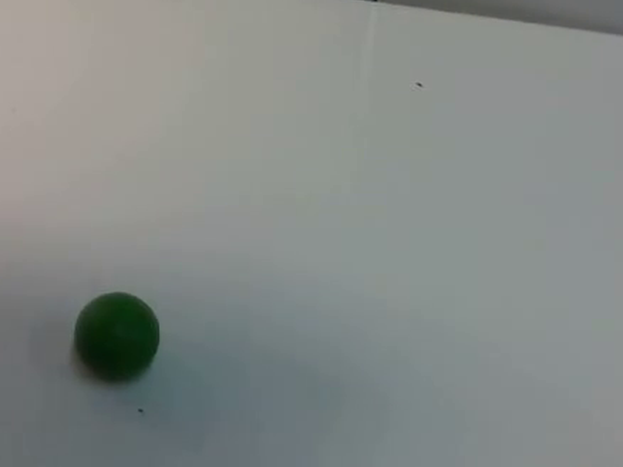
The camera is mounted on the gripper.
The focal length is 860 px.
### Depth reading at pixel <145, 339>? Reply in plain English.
Pixel <145, 339> has a depth from the camera of 442 millimetres.

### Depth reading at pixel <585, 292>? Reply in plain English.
Pixel <585, 292> has a depth from the camera of 560 millimetres.

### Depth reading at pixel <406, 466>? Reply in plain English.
Pixel <406, 466> has a depth from the camera of 444 millimetres.

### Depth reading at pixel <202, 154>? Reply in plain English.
Pixel <202, 154> has a depth from the camera of 602 millimetres.

